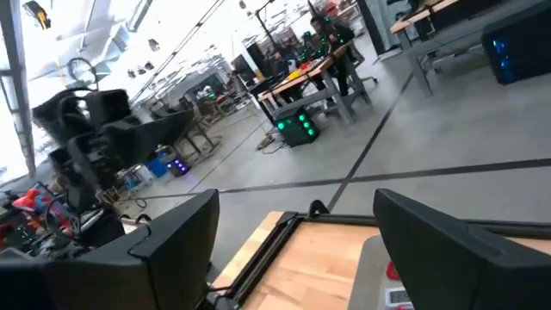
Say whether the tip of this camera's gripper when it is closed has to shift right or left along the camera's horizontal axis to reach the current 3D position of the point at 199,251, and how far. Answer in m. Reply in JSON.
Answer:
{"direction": "left", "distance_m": 0.034}

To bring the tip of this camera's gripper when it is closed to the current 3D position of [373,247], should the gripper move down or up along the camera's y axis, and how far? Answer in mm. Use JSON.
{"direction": "down", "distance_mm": 170}

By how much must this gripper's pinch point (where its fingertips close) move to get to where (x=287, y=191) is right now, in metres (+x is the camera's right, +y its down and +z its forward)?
(0.137, 0.406, 2.971)

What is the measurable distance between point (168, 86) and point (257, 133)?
6.347 ft

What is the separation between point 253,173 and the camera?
13.537ft

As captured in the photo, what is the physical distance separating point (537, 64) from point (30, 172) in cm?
610.2

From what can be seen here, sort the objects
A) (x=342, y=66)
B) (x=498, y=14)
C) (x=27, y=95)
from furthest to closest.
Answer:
(x=342, y=66)
(x=27, y=95)
(x=498, y=14)

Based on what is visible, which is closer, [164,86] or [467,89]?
[467,89]

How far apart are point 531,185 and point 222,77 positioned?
5.01 m

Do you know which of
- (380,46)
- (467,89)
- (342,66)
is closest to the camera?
(467,89)

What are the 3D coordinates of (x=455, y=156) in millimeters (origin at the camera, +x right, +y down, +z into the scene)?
(1323, 25, 2030)

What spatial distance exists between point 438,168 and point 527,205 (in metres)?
0.63

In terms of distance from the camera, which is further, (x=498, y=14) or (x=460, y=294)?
(x=498, y=14)

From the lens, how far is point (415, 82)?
11.646ft

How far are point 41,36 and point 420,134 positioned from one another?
459.8cm

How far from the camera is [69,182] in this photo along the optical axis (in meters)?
0.45

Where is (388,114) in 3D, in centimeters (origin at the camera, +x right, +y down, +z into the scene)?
(132.4, -43.9, 323.9)

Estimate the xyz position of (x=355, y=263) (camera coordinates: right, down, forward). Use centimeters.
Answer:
(18.0, 24.6, 62.4)

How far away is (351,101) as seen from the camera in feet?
12.42

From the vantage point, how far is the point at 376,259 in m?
0.56

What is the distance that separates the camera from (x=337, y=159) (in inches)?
119.58

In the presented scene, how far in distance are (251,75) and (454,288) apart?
4546 millimetres

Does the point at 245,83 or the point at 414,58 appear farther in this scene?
the point at 245,83

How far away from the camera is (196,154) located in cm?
653.7

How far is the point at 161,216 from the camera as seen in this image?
79mm

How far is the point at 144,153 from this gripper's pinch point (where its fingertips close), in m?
0.30

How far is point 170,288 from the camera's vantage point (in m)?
0.07
